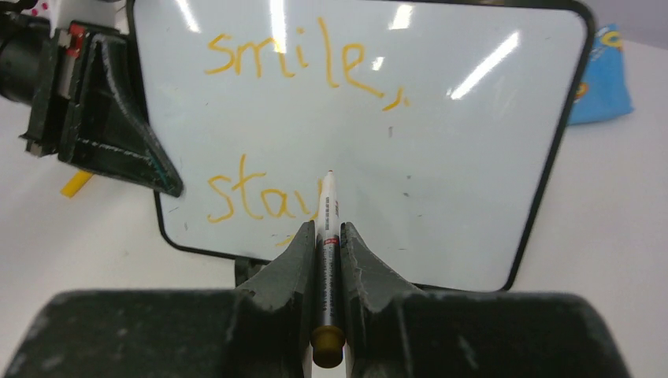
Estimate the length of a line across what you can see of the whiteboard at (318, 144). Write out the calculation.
True size ~ 29.5 cm
Opposite edges: (162, 144), (557, 145)
Size in pixels = sqrt((557 - 162)**2 + (145 - 144)**2) = 395 px
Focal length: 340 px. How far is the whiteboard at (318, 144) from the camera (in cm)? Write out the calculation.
Depth = focal length * true size / size in pixels = 340 * 29.5 / 395 = 25.4 cm
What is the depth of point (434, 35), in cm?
21.5
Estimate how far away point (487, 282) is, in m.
0.27
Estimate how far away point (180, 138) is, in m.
0.28
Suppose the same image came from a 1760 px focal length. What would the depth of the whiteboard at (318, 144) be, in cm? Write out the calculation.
Depth = focal length * true size / size in pixels = 1760 * 29.5 / 395 = 131.4 cm
